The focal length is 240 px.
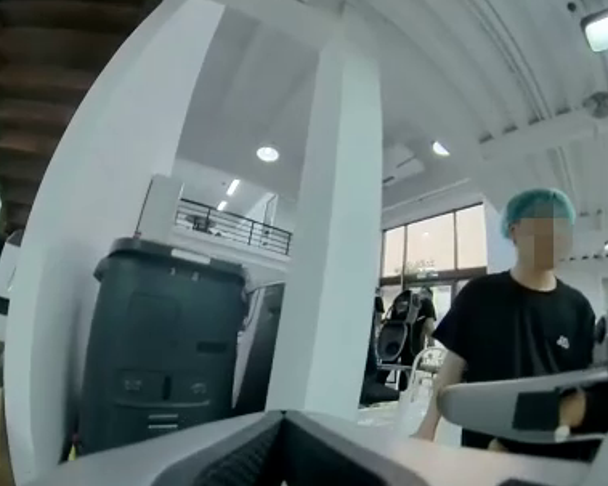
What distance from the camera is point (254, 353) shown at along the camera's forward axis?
112.8cm

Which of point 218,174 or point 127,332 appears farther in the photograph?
point 218,174

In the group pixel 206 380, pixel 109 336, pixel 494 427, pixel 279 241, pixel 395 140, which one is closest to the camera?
pixel 494 427

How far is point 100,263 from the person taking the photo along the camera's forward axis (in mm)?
693

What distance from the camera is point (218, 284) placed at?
2.761 feet

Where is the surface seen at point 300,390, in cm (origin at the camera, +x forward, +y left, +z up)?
(57.4, 0.4, -39.6)

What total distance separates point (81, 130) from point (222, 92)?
4281 millimetres

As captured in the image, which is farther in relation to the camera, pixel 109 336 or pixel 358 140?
pixel 358 140

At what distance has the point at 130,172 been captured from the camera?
3.974 feet

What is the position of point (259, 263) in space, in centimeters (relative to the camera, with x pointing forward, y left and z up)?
(638.6, 120.0, -54.1)

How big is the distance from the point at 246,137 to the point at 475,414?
5575mm

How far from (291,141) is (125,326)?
505.5 cm

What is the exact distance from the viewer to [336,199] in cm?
74.2

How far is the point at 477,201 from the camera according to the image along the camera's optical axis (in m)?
5.139

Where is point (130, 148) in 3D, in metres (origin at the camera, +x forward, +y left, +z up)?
(1.088, 0.884, 0.534)

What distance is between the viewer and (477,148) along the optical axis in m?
1.895

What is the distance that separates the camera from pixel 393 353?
2.111 metres

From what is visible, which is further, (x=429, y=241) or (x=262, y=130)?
(x=429, y=241)

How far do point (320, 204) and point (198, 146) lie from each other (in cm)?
539.6

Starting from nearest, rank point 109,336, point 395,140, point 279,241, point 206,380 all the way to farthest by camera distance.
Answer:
1. point 109,336
2. point 206,380
3. point 395,140
4. point 279,241

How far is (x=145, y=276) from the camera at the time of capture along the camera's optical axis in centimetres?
68.8

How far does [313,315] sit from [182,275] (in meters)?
0.469

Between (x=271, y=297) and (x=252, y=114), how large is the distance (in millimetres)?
4440
